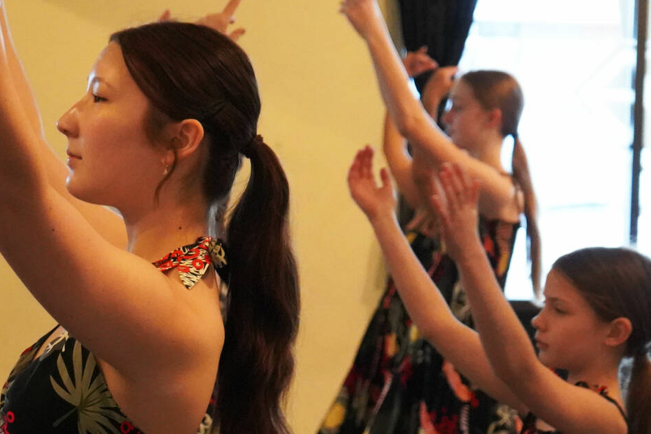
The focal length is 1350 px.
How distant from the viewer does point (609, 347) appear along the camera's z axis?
7.60 ft

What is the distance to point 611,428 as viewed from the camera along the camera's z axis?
2.18m

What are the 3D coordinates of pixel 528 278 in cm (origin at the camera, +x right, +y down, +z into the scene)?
(80, 24, 532)

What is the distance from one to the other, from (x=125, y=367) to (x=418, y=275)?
1163 millimetres

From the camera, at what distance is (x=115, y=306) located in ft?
3.70

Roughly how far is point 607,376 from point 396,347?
1435 mm

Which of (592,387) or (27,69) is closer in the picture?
(592,387)

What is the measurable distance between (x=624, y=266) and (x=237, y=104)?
1.07m

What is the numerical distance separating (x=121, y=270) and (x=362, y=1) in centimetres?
177

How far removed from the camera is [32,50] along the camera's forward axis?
4.90 metres

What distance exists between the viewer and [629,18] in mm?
5316

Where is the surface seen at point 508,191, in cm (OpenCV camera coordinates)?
(47, -7, 346)

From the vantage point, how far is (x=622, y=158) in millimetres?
5332

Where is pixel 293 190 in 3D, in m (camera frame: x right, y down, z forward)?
(-0.12, -0.10, 5.13)

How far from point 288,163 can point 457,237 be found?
10.2 ft

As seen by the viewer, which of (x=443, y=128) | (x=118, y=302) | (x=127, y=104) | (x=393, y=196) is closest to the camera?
(x=118, y=302)

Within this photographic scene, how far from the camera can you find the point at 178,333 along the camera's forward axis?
122 cm

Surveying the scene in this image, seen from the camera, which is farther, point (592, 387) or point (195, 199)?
point (592, 387)

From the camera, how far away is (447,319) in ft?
7.62

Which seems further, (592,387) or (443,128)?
(443,128)

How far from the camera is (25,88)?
1.88 m

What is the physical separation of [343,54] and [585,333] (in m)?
2.88

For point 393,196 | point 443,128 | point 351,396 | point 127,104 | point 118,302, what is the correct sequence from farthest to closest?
point 443,128 > point 351,396 > point 393,196 > point 127,104 > point 118,302
